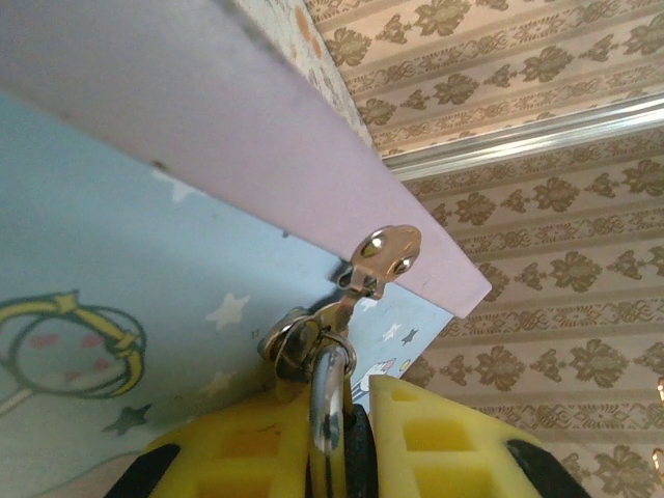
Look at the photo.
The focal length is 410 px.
Looking at this photo, what's the depth of the point at (480,437)? About 6.5 centimetres
What's the spatial distance between the point at (636,72) and the point at (423,332)? About 72.7 centimetres
How much is the distance from the point at (480,437) to the point at (344,389)? About 2.4 centimetres
hey which is further back, the point at (344,389) or the point at (371,80) The point at (371,80)
